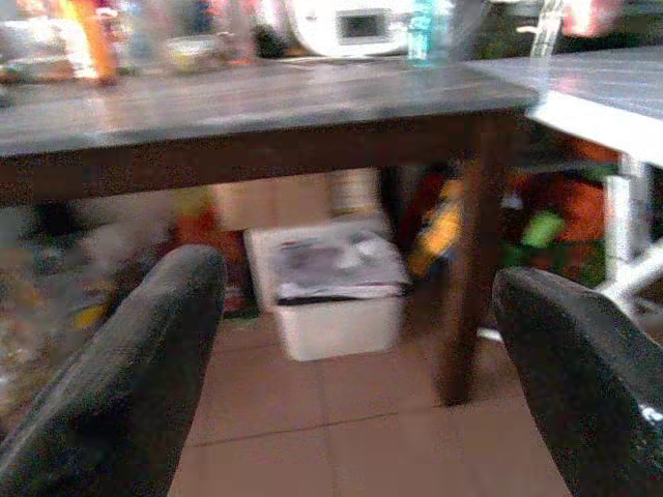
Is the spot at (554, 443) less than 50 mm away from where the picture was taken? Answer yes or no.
no

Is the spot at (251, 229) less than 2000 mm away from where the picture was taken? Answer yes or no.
yes

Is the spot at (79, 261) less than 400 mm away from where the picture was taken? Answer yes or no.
no

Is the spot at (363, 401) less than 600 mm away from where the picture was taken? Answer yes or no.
no

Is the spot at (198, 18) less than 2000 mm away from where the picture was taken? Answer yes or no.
yes

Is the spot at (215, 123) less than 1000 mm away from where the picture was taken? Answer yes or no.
yes

